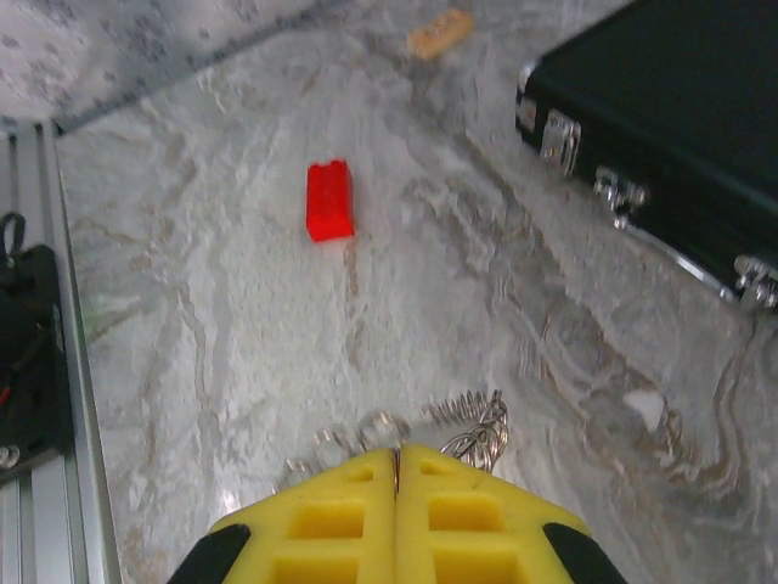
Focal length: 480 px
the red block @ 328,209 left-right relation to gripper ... left
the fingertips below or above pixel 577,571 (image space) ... above
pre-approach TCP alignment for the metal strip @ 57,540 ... 7.7 in left, 6.9 in down
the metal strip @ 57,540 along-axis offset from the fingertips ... 4.6 in
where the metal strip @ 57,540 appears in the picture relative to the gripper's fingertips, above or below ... below
